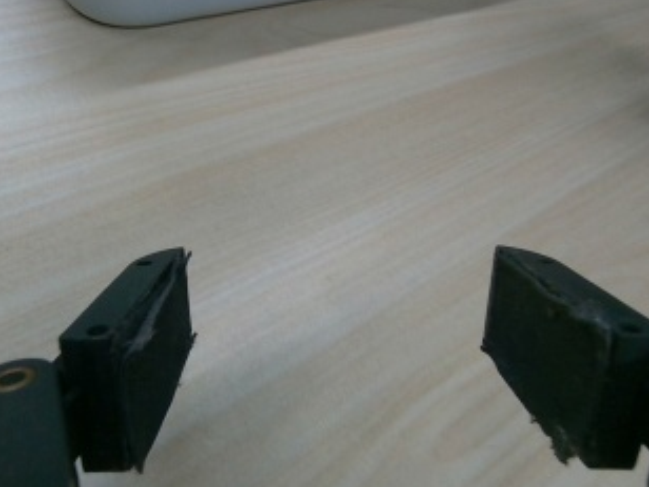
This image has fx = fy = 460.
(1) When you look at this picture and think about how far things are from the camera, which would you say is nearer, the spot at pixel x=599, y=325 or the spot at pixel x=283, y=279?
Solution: the spot at pixel x=599, y=325
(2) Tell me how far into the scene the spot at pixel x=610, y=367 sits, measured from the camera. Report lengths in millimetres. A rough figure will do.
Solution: 68 mm
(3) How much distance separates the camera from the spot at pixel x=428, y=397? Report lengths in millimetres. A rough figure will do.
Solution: 144 mm
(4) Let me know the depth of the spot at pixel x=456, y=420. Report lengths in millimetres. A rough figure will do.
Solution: 143 mm
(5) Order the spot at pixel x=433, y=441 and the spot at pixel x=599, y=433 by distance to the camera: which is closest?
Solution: the spot at pixel x=599, y=433
